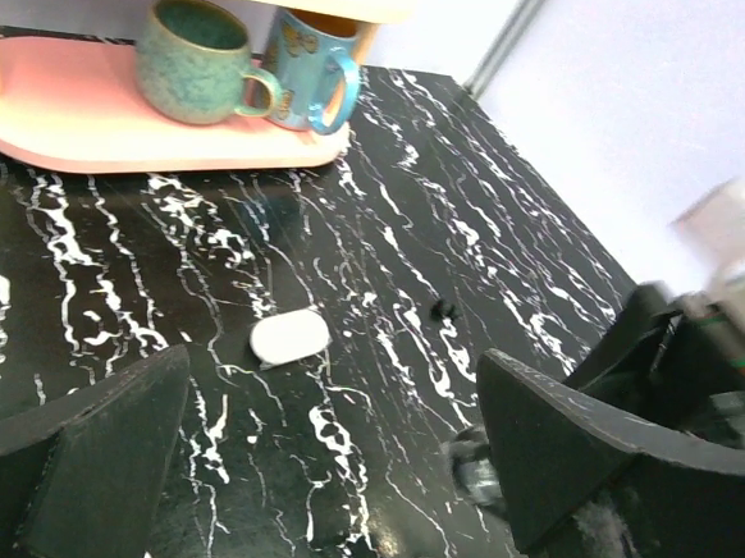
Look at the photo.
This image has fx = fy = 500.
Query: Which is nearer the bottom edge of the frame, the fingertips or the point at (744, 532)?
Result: The point at (744, 532).
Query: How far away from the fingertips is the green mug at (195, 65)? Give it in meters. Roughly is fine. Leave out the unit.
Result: 0.38
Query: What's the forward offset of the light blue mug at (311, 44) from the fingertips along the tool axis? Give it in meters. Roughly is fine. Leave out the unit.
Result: 0.41
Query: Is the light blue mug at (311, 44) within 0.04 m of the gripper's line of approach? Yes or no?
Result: No.
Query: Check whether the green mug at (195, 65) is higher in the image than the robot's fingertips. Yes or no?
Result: Yes.
